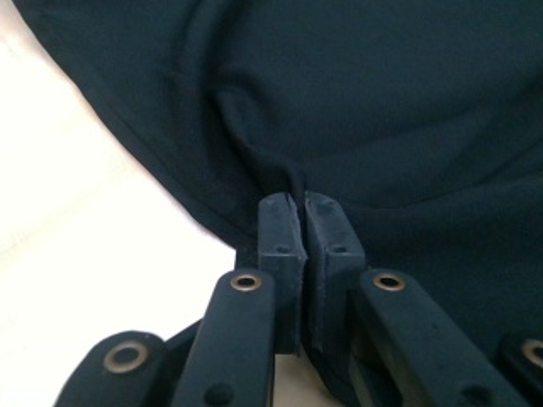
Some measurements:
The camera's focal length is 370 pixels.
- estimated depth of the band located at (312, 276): Not visible.
- the point at (452, 197) / the point at (430, 226) distance: 1.3 centimeters.
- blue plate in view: No.
- camera range to the cloth located at (425, 109): 12.7 centimeters.
